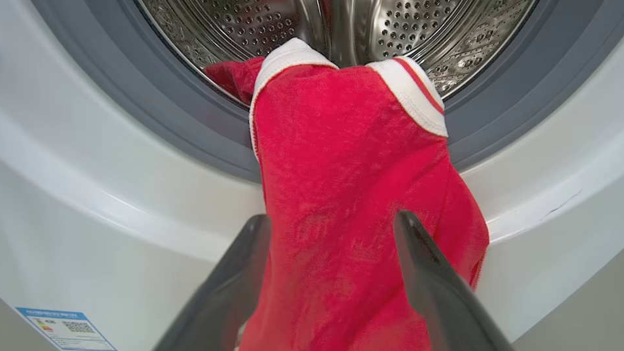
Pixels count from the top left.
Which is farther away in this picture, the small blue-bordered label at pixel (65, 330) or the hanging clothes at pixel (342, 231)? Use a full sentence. Of the small blue-bordered label at pixel (65, 330) and the hanging clothes at pixel (342, 231), the camera is farther from the small blue-bordered label.
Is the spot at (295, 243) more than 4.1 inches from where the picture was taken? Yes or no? Yes.
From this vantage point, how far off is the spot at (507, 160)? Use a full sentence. The spot at (507, 160) has a depth from the camera of 8.6 inches.
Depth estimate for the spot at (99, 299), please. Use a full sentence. From where the picture was taken, the spot at (99, 299) is about 11.9 inches away.
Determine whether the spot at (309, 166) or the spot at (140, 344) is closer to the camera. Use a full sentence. Looking at the spot at (309, 166) and the spot at (140, 344), the camera sits closer to the spot at (309, 166).
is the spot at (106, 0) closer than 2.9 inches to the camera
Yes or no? No.
